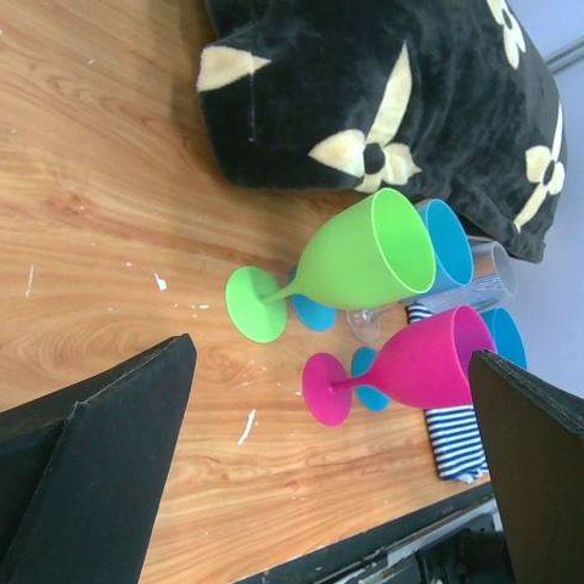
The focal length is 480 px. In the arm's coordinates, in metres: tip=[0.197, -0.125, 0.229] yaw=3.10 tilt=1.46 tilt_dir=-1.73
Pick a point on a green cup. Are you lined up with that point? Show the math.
Green cup: at (369, 258)
Where the gripper would land, going straight down: (47, 450)
Error right in the picture ≈ 0.111 m
Error up in the picture ≈ 0.129 m
Picture right, in the arm's axes = (cos(yaw), sin(yaw)) = (cos(3.10), sin(3.10)) = (-0.999, 0.042)
Picture up, in the arm's axes = (-sin(yaw), cos(yaw)) = (-0.042, -0.999)
Move = error right × picture right + error up × picture up = 0.111 × (-0.999, 0.042) + 0.129 × (-0.042, -0.999) = (-0.116, -0.124) m
Target = tip + move = (0.197, -0.125) + (-0.116, -0.124) = (0.081, -0.249) m
Distance to move = √((-0.116)² + (-0.124)²) = 0.170 m
Lined up (within 0.02 m)? 0.170 ≥ 0.02, so no
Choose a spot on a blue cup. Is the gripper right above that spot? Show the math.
Blue cup: at (510, 346)
Where the gripper would land, going straight down: (47, 450)
Error right in the picture ≈ 0.354 m
Error up in the picture ≈ 0.152 m
Picture right, in the arm's axes = (cos(yaw), sin(yaw)) = (cos(3.10), sin(3.10)) = (-0.999, 0.042)
Picture up, in the arm's axes = (-sin(yaw), cos(yaw)) = (-0.042, -0.999)
Move = error right × picture right + error up × picture up = 0.354 × (-0.999, 0.042) + 0.152 × (-0.042, -0.999) = (-0.360, -0.137) m
Target = tip + move = (0.197, -0.125) + (-0.360, -0.137) = (-0.163, -0.262) m
Distance to move = √((-0.360)² + (-0.137)²) = 0.385 m
Lined up (within 0.02 m)? 0.385 ≥ 0.02, so no
